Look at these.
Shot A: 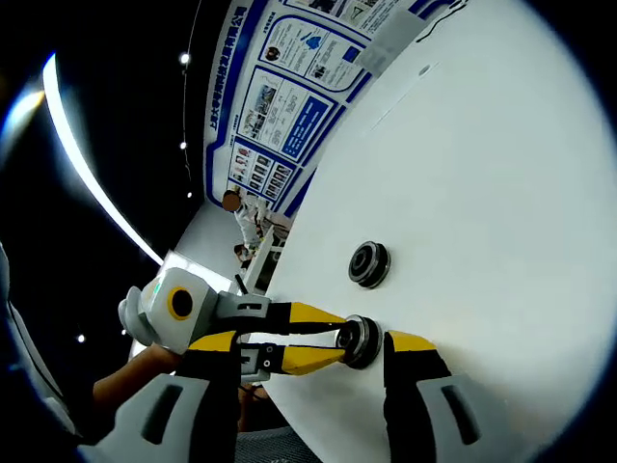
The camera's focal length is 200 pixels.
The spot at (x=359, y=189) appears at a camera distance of 13.0 inches.
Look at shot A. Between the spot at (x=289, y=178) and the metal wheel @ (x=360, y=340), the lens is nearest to the metal wheel @ (x=360, y=340).
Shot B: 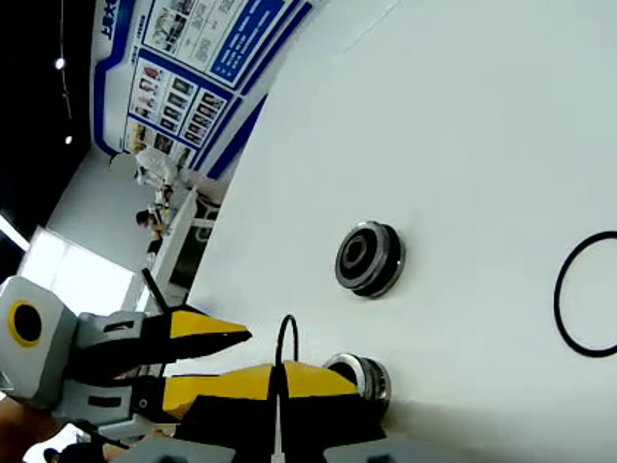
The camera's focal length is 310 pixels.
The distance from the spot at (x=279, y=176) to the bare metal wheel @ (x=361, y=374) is 13.8 inches.
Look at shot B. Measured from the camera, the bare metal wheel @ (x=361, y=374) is 5.2 inches away.
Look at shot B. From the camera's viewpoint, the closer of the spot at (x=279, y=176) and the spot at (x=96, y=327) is the spot at (x=96, y=327).
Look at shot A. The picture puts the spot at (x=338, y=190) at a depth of 17.5 inches.
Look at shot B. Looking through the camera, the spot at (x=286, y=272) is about 11.4 inches away.
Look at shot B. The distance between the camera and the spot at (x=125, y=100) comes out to 110.4 inches.
